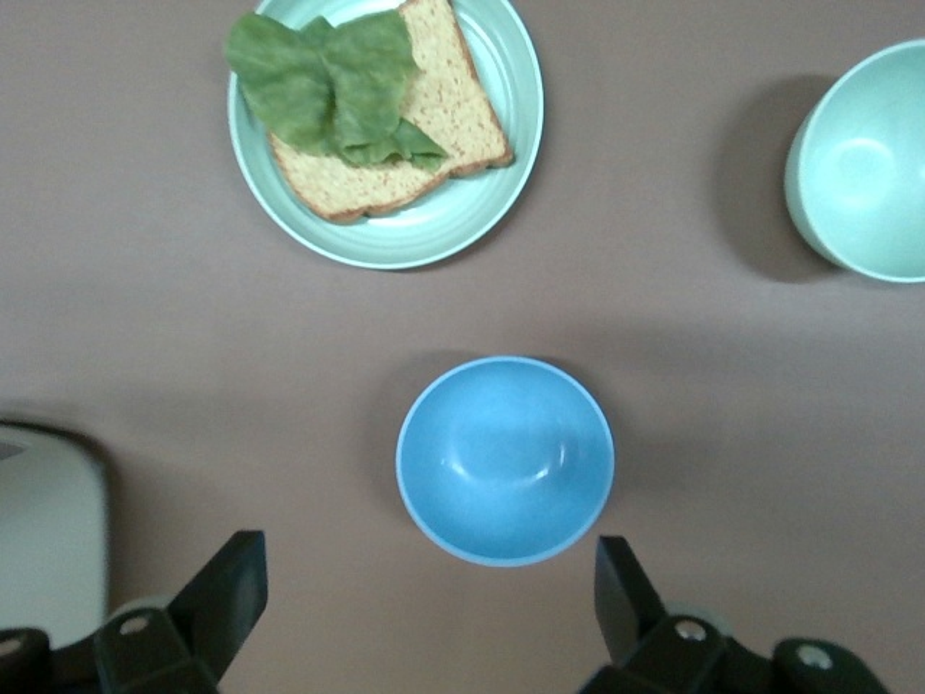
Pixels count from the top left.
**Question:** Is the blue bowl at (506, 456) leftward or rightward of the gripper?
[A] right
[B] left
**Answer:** A

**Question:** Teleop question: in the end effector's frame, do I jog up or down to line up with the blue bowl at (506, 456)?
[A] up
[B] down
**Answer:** B

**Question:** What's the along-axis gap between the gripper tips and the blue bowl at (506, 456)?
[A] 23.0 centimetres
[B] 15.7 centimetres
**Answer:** A

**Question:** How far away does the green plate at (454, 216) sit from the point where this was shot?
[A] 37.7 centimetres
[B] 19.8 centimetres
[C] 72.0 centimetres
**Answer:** A

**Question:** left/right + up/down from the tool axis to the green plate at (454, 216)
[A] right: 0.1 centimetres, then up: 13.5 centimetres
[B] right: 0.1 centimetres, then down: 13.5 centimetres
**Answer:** A

